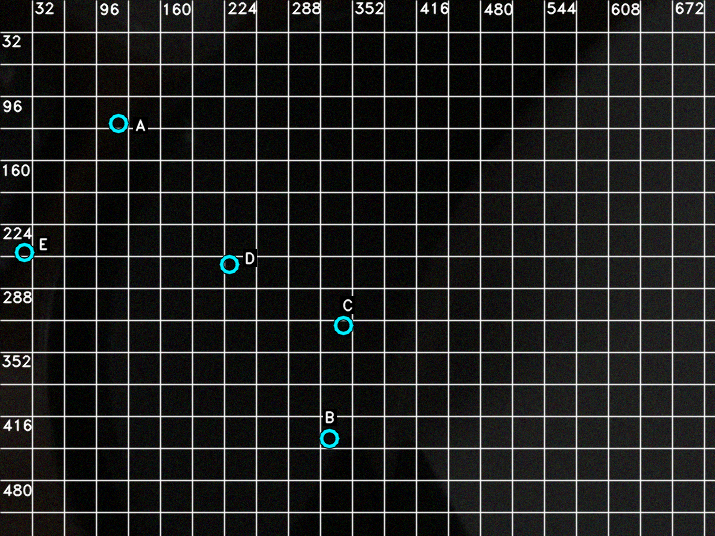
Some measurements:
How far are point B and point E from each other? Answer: roughly 20 centimetres
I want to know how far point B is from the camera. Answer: 33 centimetres or so.
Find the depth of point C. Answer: Close to 33 centimetres.
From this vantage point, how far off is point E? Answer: It's 35 centimetres away.
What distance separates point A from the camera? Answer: Somewhere near 34 centimetres.
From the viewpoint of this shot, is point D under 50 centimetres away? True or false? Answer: True.
